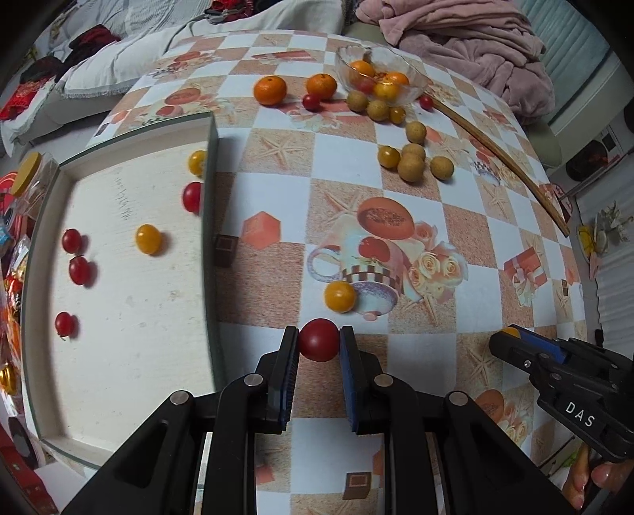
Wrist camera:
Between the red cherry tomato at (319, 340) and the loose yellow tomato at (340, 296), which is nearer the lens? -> The red cherry tomato
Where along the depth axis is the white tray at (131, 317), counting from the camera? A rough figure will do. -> 140 mm
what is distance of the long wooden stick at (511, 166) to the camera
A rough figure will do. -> 263 mm
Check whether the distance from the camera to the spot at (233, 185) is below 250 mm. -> Yes
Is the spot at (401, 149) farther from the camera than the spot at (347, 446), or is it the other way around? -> The spot at (401, 149)
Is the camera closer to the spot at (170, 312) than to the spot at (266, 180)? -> Yes
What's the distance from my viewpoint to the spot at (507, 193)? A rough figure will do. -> 248 mm
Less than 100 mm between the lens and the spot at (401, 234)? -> No
